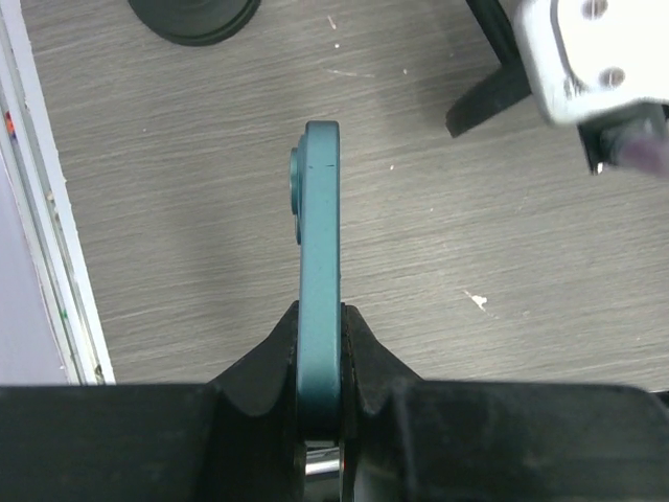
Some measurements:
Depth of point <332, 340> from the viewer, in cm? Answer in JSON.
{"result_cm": 8.2}
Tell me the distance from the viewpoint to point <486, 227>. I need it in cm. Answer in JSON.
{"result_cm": 35.9}
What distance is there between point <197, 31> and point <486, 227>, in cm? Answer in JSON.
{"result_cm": 26.9}
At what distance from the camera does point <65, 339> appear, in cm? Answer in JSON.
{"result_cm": 40.2}
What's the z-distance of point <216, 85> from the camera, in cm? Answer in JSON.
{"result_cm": 35.8}
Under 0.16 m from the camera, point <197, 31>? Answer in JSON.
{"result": false}
